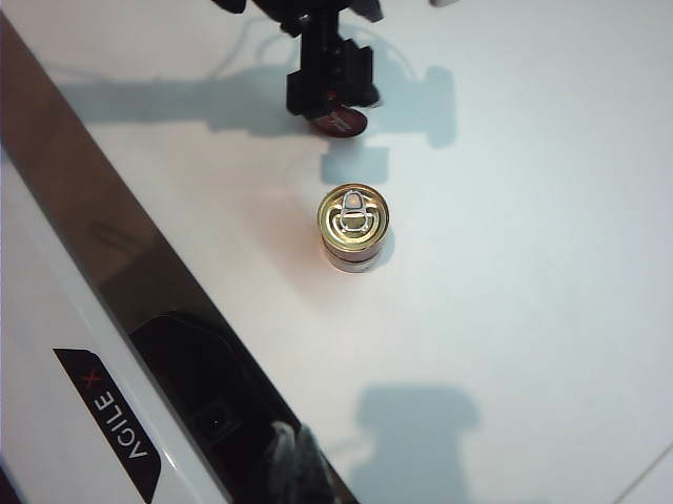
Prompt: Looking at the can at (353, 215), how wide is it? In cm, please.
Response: 5.0 centimeters.

